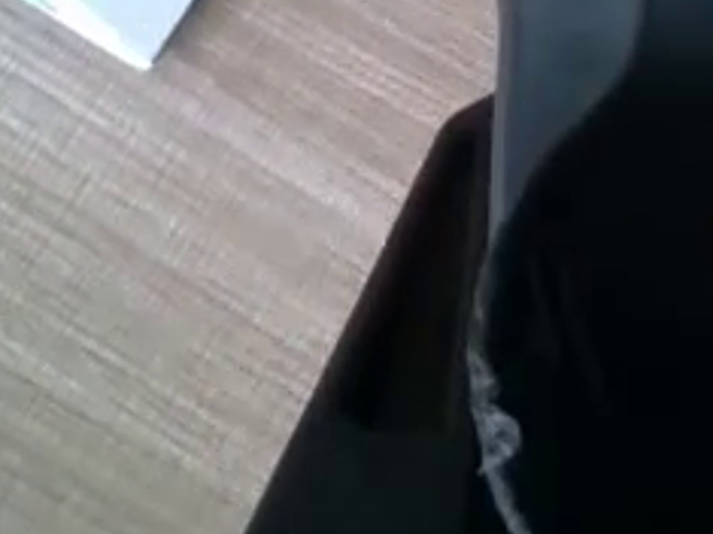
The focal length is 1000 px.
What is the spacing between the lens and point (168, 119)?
9.44 inches

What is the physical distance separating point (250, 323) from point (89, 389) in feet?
0.124

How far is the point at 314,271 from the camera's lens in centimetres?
23.2

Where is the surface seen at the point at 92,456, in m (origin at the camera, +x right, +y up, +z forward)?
(-0.056, -0.041, 0.238)

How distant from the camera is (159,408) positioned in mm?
236

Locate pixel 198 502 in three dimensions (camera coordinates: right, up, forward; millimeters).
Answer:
(-33, -51, 234)

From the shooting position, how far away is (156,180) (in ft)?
0.785

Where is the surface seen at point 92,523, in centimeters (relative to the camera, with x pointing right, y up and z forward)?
(-5.5, -5.5, 23.8)

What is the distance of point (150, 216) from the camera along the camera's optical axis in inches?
9.41

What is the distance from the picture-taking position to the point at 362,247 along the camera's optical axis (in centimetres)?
23.1

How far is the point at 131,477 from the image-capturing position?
23.7cm

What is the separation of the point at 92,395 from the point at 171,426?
0.062 ft

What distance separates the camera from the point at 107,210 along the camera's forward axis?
0.790 feet

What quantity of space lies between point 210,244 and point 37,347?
0.044m

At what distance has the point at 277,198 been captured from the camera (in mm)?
234

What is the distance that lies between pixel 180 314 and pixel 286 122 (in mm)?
49
